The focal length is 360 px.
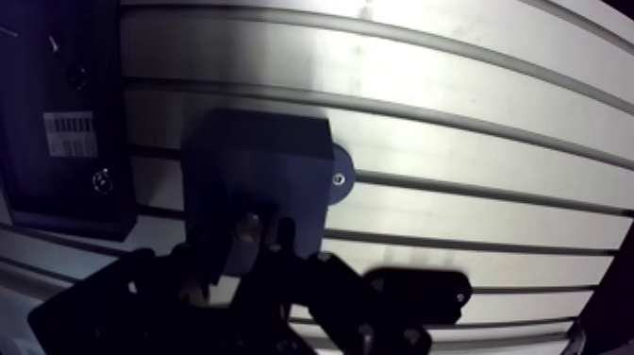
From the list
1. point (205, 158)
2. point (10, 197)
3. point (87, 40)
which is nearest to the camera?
point (205, 158)

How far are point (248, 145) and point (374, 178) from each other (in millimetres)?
112

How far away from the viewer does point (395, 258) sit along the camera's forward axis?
28.2 centimetres

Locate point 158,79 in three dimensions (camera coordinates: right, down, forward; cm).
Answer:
(-10.4, -7.3, 22.1)

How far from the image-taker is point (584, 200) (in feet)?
0.852

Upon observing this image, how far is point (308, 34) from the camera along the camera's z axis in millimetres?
206

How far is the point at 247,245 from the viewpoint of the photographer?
0.613ft

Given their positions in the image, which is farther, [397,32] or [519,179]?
[519,179]

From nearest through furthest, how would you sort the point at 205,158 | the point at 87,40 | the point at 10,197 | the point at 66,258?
the point at 205,158, the point at 87,40, the point at 10,197, the point at 66,258

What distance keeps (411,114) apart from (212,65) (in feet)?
0.440

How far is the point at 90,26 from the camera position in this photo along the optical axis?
0.626 feet

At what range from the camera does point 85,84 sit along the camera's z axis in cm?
20.8

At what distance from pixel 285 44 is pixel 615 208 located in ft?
1.142

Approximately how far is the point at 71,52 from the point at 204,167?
14.5cm

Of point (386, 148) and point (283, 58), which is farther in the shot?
point (386, 148)

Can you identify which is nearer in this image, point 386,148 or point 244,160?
point 244,160

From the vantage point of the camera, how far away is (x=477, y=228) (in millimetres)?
271

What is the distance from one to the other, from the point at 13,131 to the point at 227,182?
0.703ft

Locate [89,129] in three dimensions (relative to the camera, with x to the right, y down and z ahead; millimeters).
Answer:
(-162, -42, 223)

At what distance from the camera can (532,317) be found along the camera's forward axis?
32.7cm

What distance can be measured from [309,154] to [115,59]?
0.147 m

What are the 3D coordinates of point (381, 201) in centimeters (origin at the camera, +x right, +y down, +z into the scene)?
(4.9, 1.0, 25.8)

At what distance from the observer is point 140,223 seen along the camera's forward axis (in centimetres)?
26.6
